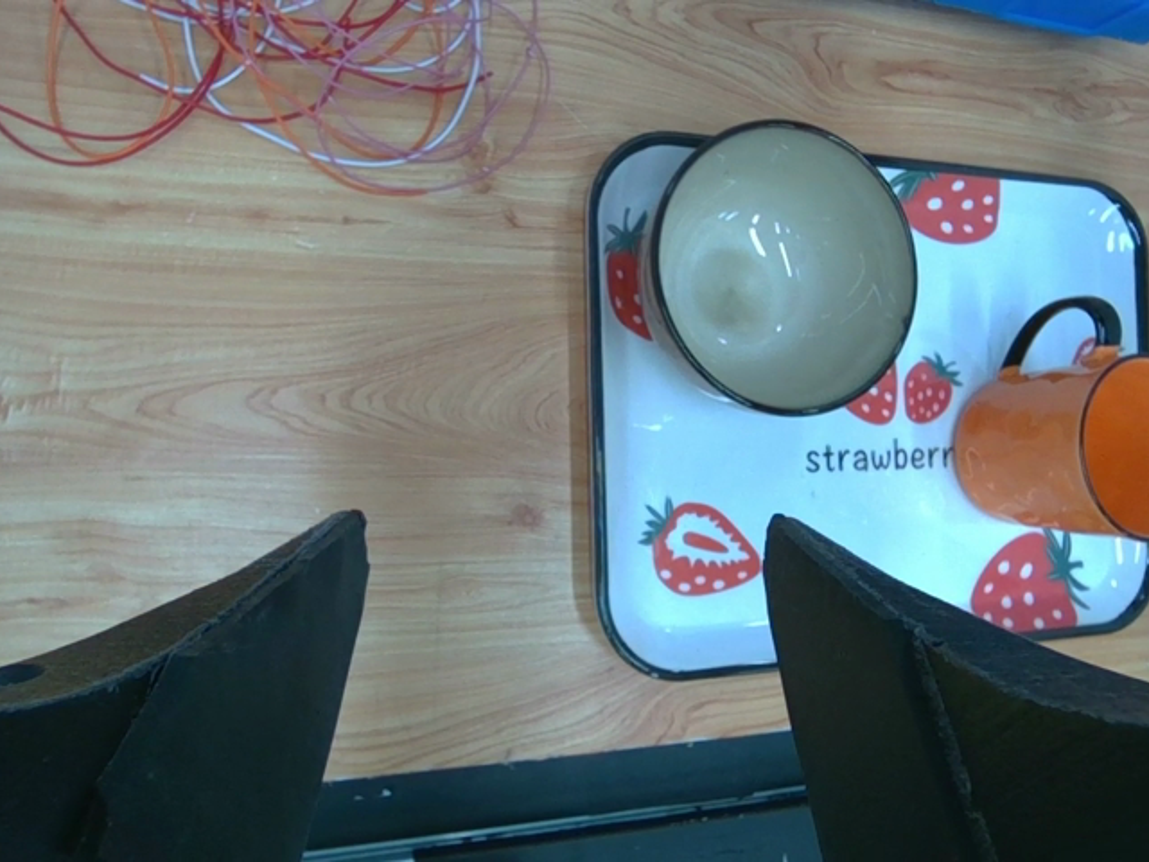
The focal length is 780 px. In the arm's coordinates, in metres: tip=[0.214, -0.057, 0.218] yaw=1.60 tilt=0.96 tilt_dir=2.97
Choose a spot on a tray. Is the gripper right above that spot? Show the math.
Tray: at (704, 466)
Spot straight below the gripper: (437, 499)
Offset right in the image ≈ 0.134 m
Offset up in the image ≈ 0.018 m
Image right, in the arm's axes = (cos(yaw), sin(yaw)) = (cos(1.60), sin(1.60)) = (-0.029, 1.000)
Image up, in the arm's axes = (-sin(yaw), cos(yaw)) = (-1.000, -0.029)
Move = offset right × image right + offset up × image up = 0.134 × (-0.029, 1.000) + 0.018 × (-1.000, -0.029) = (-0.022, 0.133) m
New position = tip + move = (0.214, -0.057) + (-0.022, 0.133) = (0.192, 0.076) m
Distance to move = √((-0.022)² + 0.133²) = 0.135 m
Lined up (within 0.02 m)? 0.135 ≥ 0.02, so no
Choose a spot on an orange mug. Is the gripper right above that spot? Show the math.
Orange mug: at (1119, 466)
Spot straight below the gripper: (437, 499)
Offset right in the image ≈ 0.344 m
Offset up in the image ≈ 0.020 m
Image right, in the arm's axes = (cos(yaw), sin(yaw)) = (cos(1.60), sin(1.60)) = (-0.029, 1.000)
Image up, in the arm's axes = (-sin(yaw), cos(yaw)) = (-1.000, -0.029)
Move = offset right × image right + offset up × image up = 0.344 × (-0.029, 1.000) + 0.020 × (-1.000, -0.029) = (-0.030, 0.343) m
New position = tip + move = (0.214, -0.057) + (-0.030, 0.343) = (0.184, 0.286) m
Distance to move = √((-0.030)² + 0.343²) = 0.344 m
Lined up (within 0.02 m)? 0.344 ≥ 0.02, so no
